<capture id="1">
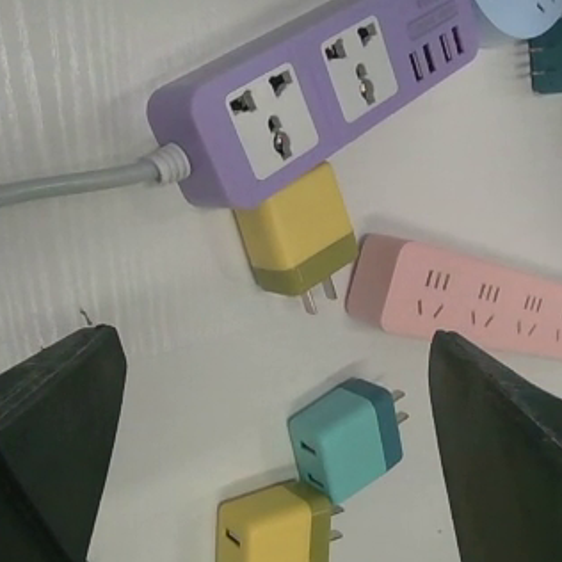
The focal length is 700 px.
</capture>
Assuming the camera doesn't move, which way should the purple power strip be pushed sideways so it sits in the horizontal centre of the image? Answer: left
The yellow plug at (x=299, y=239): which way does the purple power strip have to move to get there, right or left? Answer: left
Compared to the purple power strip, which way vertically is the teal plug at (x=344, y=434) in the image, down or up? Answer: down
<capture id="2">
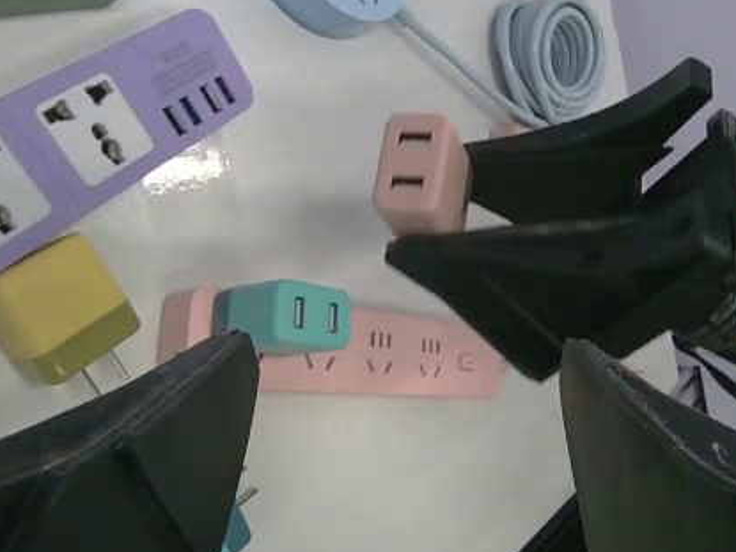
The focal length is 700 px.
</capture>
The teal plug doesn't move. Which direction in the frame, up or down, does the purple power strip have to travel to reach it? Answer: down
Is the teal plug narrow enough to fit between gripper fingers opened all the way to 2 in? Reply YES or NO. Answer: YES
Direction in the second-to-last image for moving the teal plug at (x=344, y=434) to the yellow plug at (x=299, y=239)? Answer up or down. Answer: up
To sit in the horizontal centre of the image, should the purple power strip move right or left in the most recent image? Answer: right
